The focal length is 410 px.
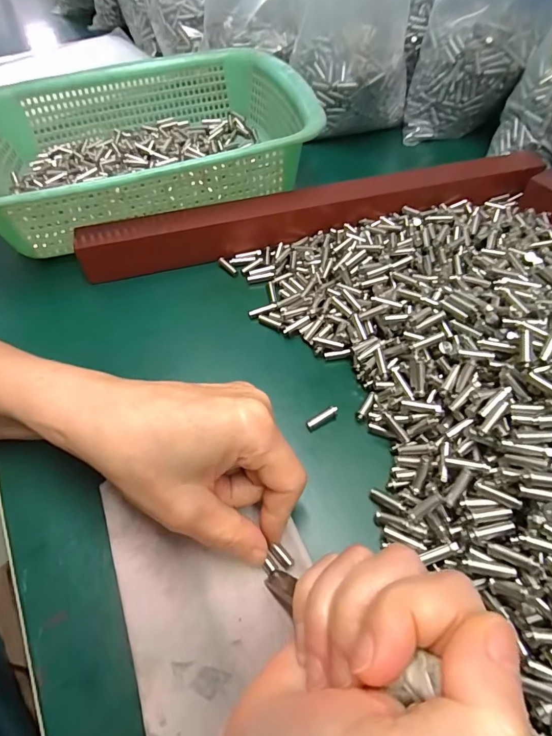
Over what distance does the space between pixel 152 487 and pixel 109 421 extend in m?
0.033

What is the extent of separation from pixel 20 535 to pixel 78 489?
3.3 cm

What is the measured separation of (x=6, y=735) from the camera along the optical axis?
289mm

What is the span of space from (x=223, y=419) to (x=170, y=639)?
0.104 meters

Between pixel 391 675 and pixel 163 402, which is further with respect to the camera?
pixel 163 402

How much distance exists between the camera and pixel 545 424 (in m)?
0.195

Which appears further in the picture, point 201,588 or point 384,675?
point 201,588

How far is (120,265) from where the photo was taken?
0.317 meters

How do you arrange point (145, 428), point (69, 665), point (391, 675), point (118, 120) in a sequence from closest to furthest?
point (391, 675), point (145, 428), point (69, 665), point (118, 120)

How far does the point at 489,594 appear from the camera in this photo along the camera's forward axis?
0.623 ft

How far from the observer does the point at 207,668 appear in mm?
195

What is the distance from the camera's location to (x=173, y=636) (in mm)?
201

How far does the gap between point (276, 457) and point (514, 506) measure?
0.366ft

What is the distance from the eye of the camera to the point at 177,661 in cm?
19.7

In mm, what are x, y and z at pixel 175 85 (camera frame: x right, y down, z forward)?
(-109, -307, 406)

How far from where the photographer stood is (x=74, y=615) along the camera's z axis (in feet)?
0.684

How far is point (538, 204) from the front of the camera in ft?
1.077

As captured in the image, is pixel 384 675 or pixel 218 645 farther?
pixel 218 645

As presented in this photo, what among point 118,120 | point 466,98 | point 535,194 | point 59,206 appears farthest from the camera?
point 118,120

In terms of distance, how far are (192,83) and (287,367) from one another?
0.351 metres

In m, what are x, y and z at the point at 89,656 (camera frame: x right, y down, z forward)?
(-0.083, 0.126, 0.201)

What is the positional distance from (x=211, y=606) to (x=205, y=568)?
1.6 centimetres

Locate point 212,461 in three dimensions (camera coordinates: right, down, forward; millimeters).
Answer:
(-27, 39, 182)
